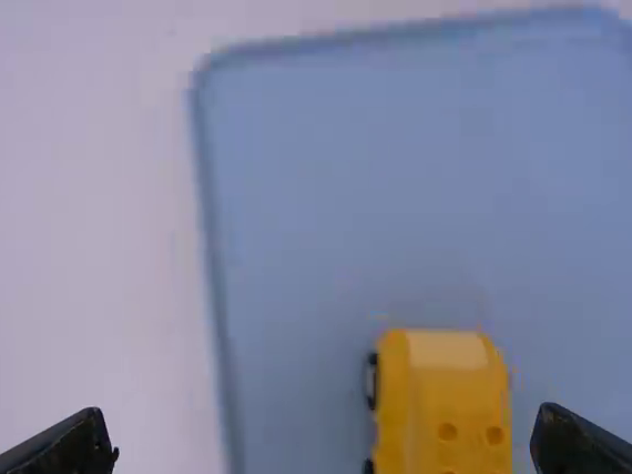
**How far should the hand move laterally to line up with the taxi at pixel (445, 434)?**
right: 46 mm

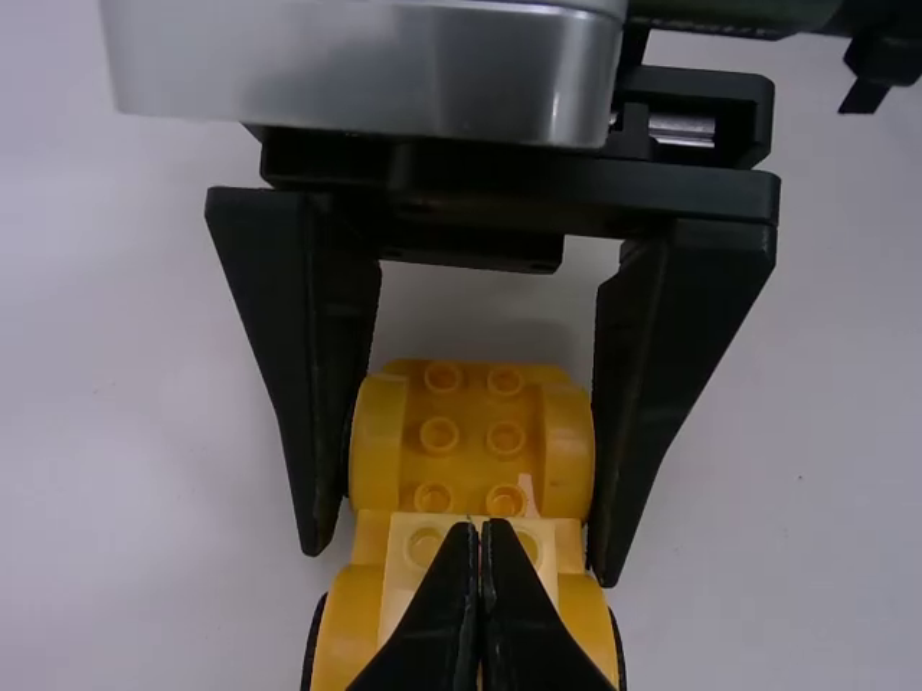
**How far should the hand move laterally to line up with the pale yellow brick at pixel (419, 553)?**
left: 10 mm

